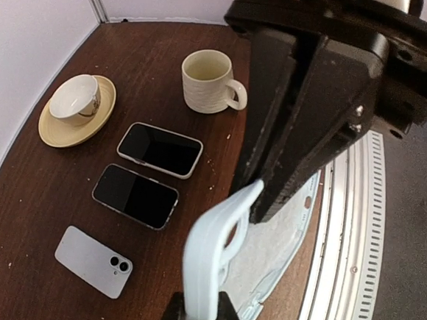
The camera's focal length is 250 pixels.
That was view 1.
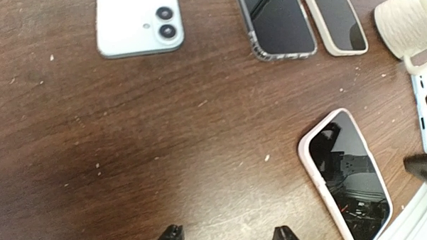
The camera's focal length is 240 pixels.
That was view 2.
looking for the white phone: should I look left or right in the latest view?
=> Right
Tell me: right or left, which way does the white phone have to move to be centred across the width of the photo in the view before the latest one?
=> Right
